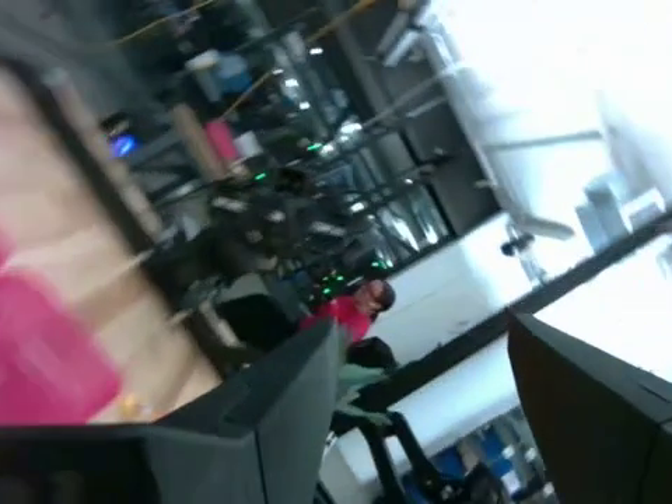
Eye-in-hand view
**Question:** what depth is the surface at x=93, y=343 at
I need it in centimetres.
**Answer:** roughly 46.0 cm

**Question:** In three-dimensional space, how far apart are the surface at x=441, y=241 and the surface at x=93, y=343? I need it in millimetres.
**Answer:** roughly 4147 mm

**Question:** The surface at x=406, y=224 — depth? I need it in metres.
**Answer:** roughly 4.354 m

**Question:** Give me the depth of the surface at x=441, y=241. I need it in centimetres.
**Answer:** roughly 439.9 cm

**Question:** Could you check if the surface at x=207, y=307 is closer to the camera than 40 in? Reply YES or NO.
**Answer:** YES

